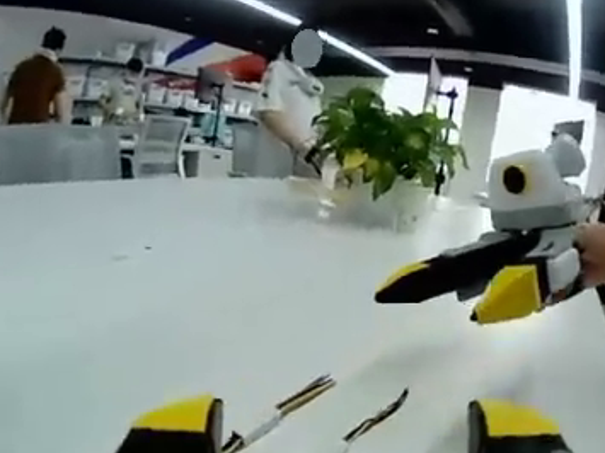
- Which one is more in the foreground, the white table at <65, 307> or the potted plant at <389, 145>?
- The white table, it seems.
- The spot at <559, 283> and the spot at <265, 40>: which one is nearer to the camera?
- Should be the spot at <559, 283>.
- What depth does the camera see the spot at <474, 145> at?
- The depth is 522.1 centimeters.
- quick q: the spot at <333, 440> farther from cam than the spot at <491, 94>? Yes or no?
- no
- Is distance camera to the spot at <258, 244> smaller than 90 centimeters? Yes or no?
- yes
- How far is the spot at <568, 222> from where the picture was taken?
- About 21.8 centimeters.
